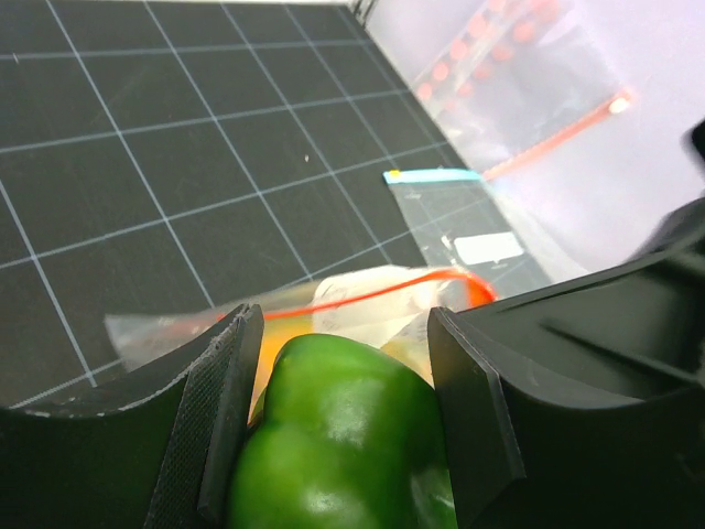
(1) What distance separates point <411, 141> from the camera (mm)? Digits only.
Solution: 632
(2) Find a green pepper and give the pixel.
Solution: <342, 442>
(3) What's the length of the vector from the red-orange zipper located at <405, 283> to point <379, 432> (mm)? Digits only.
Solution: 71
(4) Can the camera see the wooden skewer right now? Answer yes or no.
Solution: no
